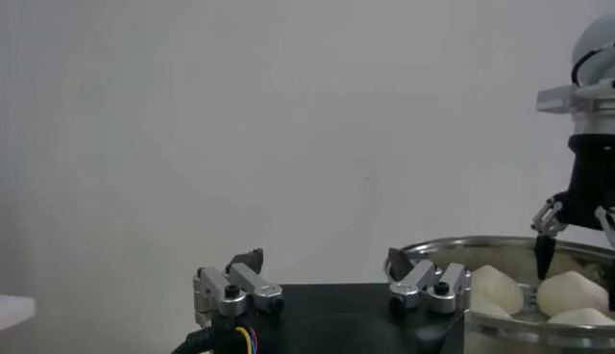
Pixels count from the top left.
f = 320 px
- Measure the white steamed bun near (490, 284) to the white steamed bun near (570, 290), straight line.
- 86 mm
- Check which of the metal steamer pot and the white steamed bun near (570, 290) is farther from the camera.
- The white steamed bun
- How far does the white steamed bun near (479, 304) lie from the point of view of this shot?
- 332 mm
